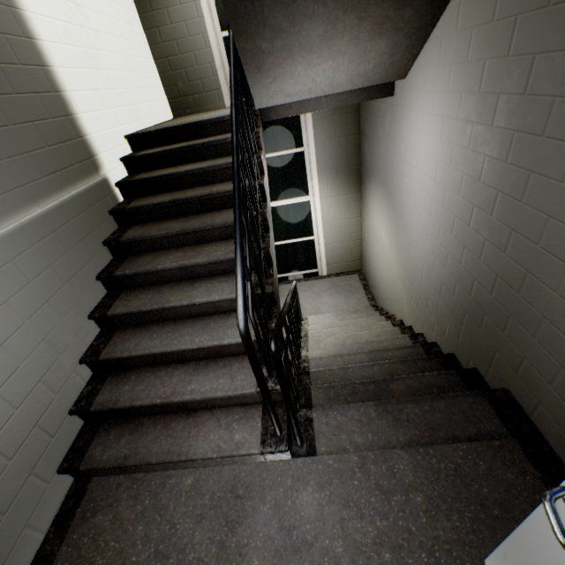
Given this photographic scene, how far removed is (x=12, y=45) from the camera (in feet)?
6.39

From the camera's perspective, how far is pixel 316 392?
2340 millimetres

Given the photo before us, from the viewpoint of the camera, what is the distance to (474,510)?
57.2 inches

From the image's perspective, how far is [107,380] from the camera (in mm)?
2137

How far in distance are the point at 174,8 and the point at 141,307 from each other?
428 cm

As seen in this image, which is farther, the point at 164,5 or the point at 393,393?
the point at 164,5

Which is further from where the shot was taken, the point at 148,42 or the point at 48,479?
the point at 148,42

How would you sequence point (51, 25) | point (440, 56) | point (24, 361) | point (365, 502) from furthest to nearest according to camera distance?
point (51, 25), point (440, 56), point (24, 361), point (365, 502)

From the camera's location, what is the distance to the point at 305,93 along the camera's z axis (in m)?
2.77

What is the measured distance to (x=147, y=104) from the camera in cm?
379

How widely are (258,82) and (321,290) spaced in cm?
412

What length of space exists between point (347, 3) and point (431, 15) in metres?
0.69

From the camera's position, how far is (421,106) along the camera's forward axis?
2539mm

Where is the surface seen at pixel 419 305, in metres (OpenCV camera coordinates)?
(1.58, 0.26, 3.26)

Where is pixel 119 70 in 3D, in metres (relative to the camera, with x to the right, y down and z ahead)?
(-1.86, -2.42, 3.23)

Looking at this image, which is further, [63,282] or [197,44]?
[197,44]

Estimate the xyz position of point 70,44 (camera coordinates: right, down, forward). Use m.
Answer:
(-1.88, -2.11, 2.50)

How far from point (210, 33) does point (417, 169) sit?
3560 millimetres

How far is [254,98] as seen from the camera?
107 inches

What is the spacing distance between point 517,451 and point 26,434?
2869 mm

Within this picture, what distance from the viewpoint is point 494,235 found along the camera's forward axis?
6.00ft

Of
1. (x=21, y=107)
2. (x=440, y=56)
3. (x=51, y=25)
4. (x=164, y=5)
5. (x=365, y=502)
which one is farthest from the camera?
(x=164, y=5)

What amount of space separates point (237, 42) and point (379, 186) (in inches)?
109
